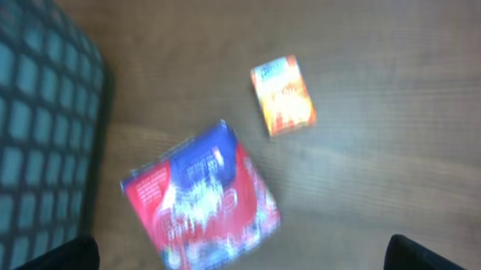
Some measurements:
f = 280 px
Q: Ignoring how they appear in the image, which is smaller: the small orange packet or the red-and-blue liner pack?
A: The small orange packet.
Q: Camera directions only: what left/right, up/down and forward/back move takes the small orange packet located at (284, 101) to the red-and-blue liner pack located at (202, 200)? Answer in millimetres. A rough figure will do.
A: Left by 85 millimetres, down by 102 millimetres and back by 28 millimetres.
